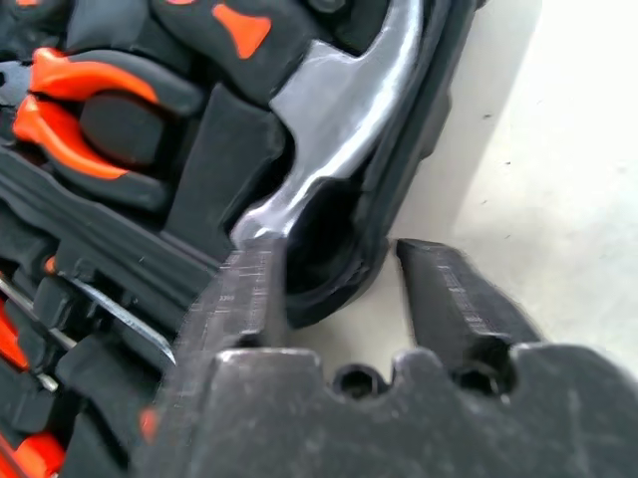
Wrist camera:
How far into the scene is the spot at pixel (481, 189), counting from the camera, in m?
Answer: About 0.116 meters.
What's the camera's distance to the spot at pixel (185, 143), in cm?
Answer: About 14.0 centimeters.
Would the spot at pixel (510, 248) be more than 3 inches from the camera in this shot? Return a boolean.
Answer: True
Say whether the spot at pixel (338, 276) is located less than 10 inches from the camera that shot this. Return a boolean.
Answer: True
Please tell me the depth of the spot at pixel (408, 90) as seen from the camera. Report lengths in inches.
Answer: About 4.0 inches.
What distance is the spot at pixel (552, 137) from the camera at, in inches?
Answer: About 4.3 inches.
